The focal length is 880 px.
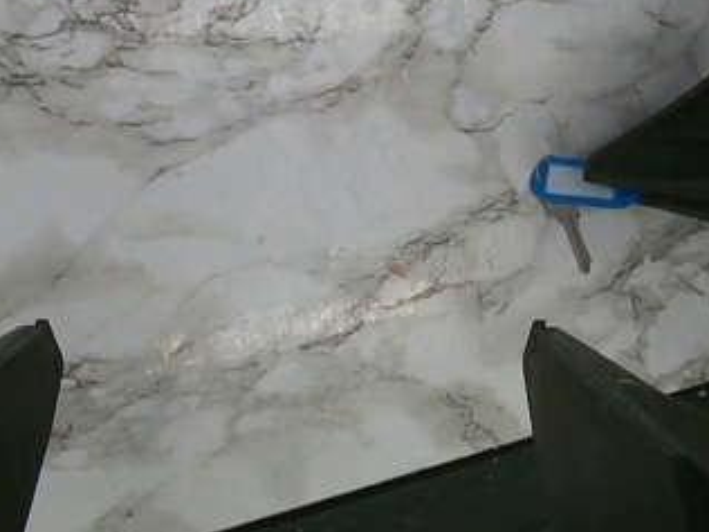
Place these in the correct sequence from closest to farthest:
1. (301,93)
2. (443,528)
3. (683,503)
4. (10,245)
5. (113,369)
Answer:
1. (683,503)
2. (10,245)
3. (113,369)
4. (301,93)
5. (443,528)

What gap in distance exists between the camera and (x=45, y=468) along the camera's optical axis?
32.0cm

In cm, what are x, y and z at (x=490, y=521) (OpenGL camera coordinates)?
(6.4, -12.0, -41.9)

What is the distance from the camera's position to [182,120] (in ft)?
1.089

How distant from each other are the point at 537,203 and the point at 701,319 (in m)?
0.128

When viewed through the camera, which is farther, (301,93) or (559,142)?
(559,142)

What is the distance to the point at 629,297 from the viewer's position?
448 millimetres

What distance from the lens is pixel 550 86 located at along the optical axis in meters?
0.413

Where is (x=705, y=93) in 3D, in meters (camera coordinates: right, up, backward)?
(0.147, 0.073, -0.371)

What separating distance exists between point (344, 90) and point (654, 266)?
19.6 cm

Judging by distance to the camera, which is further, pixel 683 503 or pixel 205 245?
pixel 205 245

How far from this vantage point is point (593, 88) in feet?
1.396

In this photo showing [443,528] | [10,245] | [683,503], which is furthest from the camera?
[443,528]

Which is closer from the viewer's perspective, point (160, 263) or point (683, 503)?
point (683, 503)

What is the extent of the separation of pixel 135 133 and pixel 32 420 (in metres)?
0.205

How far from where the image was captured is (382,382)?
38.4cm

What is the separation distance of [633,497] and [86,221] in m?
0.256

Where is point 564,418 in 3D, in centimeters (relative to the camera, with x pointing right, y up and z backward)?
(3.1, -2.2, -13.1)

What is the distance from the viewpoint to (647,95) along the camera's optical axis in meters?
0.442

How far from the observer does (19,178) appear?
30.6cm

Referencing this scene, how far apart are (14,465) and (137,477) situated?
218 mm

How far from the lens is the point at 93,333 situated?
0.324 m

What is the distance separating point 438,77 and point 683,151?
10.8 centimetres
